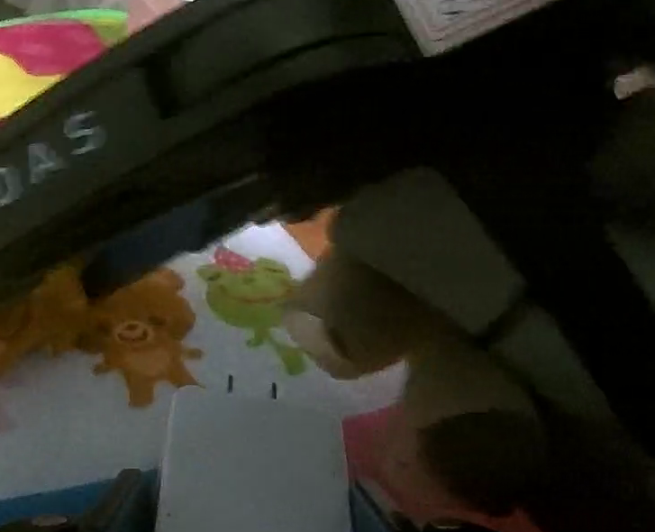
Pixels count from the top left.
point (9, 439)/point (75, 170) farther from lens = Point (9, 439)
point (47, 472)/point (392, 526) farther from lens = Point (47, 472)
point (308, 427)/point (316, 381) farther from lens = Point (316, 381)
